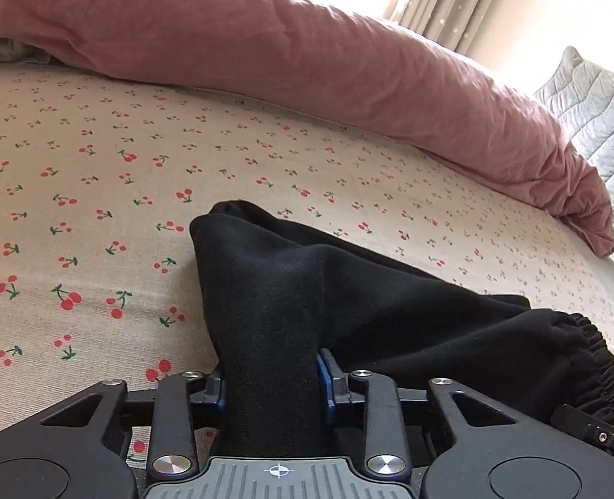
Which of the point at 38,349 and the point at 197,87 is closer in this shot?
the point at 38,349

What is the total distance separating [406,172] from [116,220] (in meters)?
0.386

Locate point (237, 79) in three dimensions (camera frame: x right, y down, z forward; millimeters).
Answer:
(-82, -209, 409)

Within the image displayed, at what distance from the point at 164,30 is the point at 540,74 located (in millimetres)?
2000

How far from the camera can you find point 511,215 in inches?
23.35

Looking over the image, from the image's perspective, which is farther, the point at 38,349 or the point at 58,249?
the point at 58,249

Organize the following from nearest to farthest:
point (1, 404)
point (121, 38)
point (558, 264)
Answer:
point (1, 404)
point (121, 38)
point (558, 264)

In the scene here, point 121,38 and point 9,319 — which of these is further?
point 121,38

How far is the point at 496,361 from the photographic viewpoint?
0.152 metres

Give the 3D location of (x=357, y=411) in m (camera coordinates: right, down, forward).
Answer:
(0.015, 0.045, 0.096)

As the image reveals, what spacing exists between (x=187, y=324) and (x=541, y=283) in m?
0.442

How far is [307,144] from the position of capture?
0.417m

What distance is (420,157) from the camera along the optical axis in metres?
0.571

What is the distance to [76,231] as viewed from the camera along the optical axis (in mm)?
192

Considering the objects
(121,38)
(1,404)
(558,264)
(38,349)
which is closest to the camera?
(1,404)

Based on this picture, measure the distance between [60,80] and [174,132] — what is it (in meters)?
0.192

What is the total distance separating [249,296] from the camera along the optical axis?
5.68 inches

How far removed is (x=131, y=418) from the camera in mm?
81

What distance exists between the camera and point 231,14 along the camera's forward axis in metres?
0.360

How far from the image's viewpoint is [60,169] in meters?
0.226

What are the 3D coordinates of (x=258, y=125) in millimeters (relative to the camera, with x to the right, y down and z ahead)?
(-54, -145, 409)

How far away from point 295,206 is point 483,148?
449 mm

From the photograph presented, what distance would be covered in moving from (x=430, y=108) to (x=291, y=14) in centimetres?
24.7
